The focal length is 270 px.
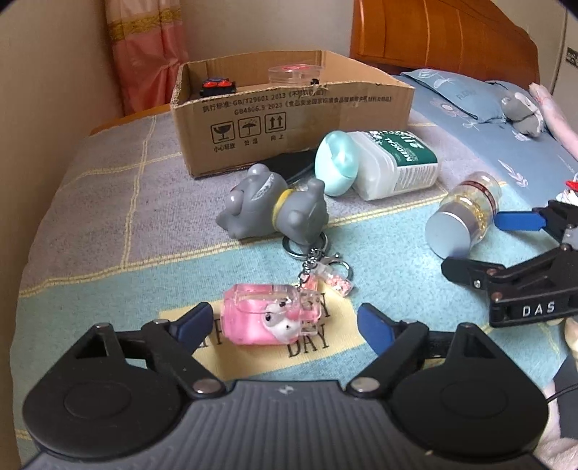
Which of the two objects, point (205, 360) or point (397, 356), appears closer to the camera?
point (397, 356)

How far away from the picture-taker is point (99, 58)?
0.47 m

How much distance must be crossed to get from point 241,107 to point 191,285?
0.15 m

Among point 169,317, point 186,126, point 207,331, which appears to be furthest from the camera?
point 186,126

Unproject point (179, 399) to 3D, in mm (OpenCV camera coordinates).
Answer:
(-26, 38, 54)

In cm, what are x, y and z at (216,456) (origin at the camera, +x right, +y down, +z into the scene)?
(-1.3, 4.1, 3.8)

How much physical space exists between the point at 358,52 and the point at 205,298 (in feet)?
3.69

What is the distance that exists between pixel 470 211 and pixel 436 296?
6.7cm

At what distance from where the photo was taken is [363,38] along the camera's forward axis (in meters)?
0.81

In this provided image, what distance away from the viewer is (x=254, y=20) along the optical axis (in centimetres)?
81.3

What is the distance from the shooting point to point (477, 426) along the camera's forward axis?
0.04 metres

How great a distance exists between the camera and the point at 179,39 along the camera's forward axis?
61.0 centimetres

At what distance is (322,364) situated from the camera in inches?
5.48

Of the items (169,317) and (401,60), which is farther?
(401,60)

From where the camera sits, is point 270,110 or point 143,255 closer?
point 143,255

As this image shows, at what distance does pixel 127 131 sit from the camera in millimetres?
327

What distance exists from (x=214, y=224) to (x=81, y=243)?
0.13m

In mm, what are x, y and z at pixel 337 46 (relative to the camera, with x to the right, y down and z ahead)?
(237, -903, 984)

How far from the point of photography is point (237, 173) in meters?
0.25

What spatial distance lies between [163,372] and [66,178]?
341mm

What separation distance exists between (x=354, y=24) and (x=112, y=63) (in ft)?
3.03

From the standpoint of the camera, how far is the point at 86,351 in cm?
7.1

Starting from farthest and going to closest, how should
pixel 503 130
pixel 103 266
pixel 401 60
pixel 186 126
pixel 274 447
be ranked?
pixel 401 60
pixel 503 130
pixel 186 126
pixel 103 266
pixel 274 447
